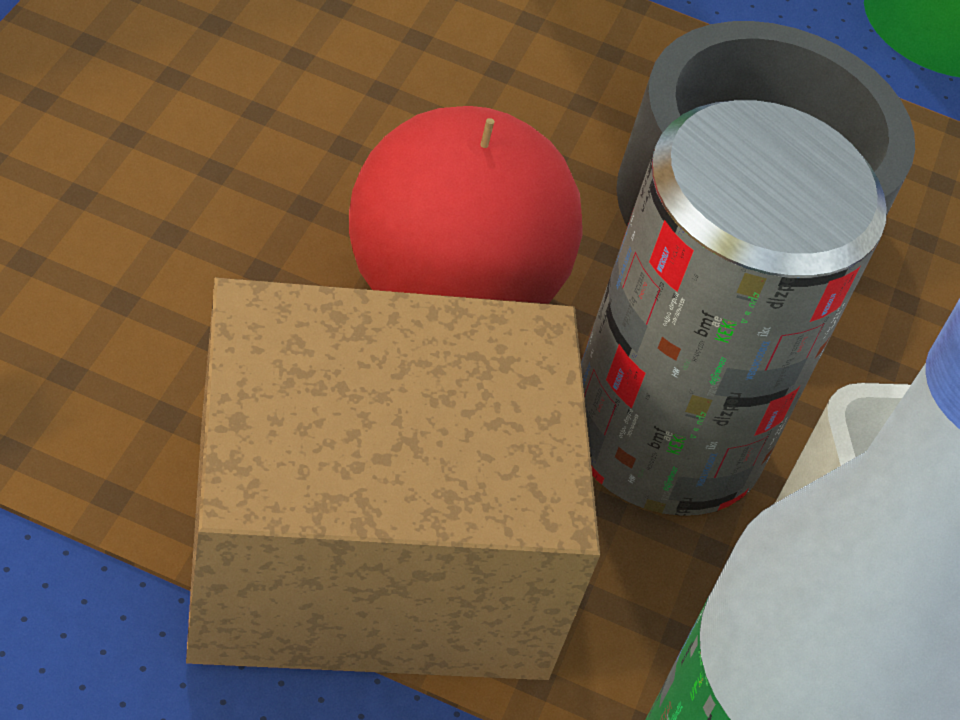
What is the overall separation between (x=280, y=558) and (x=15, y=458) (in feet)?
0.380

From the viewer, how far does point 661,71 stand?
62.3 cm

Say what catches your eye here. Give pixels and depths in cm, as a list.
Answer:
- box [390,483]: 46.9 cm

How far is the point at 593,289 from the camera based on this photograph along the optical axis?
0.619 metres

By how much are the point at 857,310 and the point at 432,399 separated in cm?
20.8

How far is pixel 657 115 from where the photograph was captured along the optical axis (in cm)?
60.8

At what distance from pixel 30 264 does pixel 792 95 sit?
280 millimetres

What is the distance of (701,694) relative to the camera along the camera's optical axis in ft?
1.304

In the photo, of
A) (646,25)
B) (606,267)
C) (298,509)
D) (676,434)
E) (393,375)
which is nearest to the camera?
(298,509)

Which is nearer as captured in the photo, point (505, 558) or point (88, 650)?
point (505, 558)

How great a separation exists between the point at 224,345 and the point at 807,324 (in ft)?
0.522

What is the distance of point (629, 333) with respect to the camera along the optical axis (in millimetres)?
516

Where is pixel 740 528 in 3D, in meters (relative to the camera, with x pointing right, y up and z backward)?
(0.082, -0.053, -0.565)

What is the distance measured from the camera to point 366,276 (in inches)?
22.49

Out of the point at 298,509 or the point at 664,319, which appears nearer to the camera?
the point at 298,509

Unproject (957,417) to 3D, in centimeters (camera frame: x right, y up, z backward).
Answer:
(8.4, -1.0, -31.8)

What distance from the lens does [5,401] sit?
0.547m

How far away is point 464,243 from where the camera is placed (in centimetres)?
54.4
